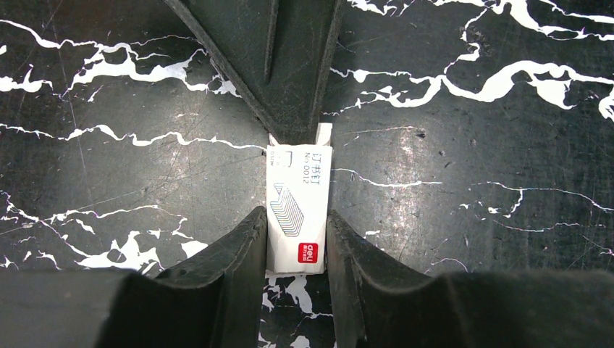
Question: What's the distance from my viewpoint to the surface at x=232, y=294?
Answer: 7.2 cm or so.

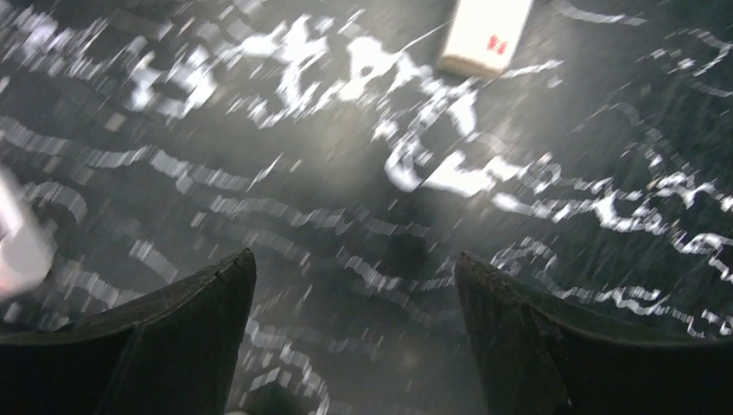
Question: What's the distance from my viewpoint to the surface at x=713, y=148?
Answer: 17.3 cm or so.

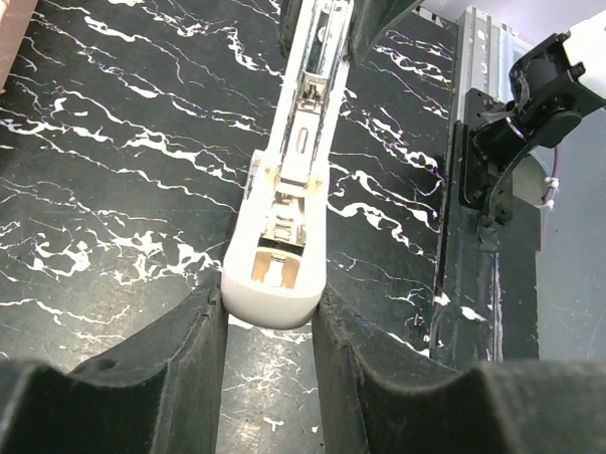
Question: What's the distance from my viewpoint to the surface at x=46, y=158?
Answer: 35.2 cm or so.

